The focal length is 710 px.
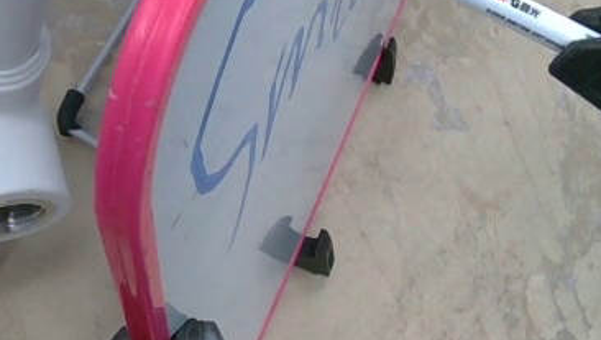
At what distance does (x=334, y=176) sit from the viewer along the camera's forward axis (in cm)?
44.0

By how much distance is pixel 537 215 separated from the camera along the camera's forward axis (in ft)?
1.638

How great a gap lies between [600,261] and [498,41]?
176 mm

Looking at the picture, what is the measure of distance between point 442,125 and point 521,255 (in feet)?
0.328

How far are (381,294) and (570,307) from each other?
0.141 m

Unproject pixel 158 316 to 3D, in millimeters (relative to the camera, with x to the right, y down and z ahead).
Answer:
(-24, 24, 113)

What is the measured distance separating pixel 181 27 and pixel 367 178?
38.1cm

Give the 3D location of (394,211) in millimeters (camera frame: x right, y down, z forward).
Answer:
(57, 26, 450)

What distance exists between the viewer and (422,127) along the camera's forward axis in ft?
1.604

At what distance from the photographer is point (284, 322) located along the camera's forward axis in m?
0.385

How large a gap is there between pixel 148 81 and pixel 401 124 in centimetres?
41.6

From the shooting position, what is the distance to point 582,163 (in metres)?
0.540

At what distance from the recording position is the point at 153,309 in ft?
0.359

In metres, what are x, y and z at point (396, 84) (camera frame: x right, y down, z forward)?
(0.062, -0.057, 0.495)

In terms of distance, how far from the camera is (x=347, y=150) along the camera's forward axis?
1.486 ft

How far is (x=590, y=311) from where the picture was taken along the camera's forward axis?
1.587 ft

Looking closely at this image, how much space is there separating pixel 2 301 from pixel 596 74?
0.881ft

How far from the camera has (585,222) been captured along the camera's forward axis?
0.516 m
